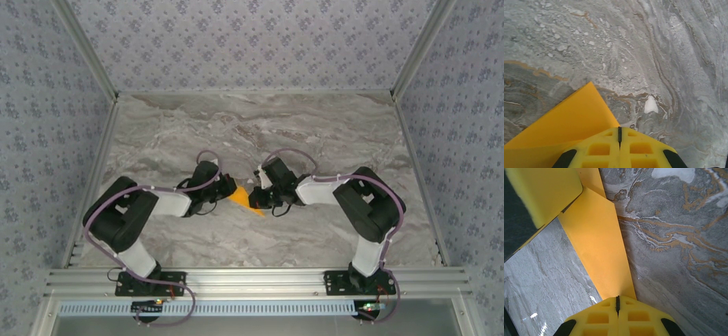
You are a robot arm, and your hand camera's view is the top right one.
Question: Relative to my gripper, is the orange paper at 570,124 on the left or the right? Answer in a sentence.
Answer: Relative to my fingers, the orange paper at 570,124 is on my left.

